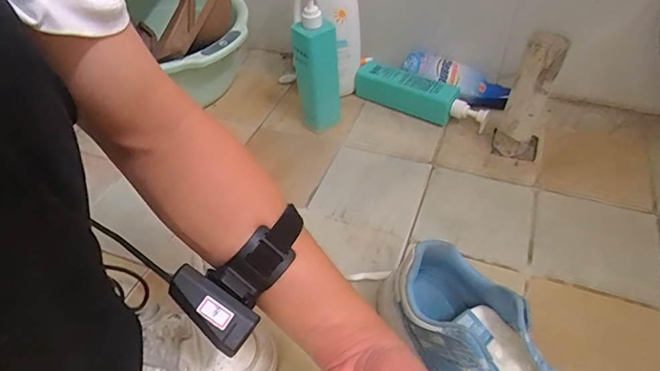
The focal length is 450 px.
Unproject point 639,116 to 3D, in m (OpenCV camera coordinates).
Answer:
(0.561, -0.124, 0.809)

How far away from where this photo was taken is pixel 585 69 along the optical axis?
0.868 meters

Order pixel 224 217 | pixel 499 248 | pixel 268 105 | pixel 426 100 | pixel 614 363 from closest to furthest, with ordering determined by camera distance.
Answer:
1. pixel 224 217
2. pixel 614 363
3. pixel 499 248
4. pixel 426 100
5. pixel 268 105

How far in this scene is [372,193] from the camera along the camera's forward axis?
2.221ft

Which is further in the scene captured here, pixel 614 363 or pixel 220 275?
pixel 614 363

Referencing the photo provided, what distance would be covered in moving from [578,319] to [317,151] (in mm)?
440

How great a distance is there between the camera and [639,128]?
78.5 centimetres

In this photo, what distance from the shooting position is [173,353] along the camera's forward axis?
0.427m

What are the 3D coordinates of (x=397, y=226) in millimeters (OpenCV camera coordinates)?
(94, 56, 619)

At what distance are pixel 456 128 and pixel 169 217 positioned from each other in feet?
1.847

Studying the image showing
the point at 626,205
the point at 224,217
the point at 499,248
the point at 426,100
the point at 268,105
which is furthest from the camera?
the point at 268,105

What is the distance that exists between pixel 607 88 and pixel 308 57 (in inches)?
23.86

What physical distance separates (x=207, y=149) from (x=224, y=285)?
10.1 cm

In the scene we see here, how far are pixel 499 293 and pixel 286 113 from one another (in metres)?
0.507

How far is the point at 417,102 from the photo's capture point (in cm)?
76.1

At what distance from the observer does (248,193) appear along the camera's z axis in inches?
13.05

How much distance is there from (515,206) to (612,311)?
0.181 metres

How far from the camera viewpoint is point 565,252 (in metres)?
0.590

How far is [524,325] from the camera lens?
406 mm

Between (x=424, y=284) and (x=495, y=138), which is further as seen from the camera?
(x=495, y=138)

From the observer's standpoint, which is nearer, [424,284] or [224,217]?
[224,217]

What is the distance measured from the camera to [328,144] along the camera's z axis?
75.5cm

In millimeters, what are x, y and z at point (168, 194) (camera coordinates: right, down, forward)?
(-117, 7, 323)
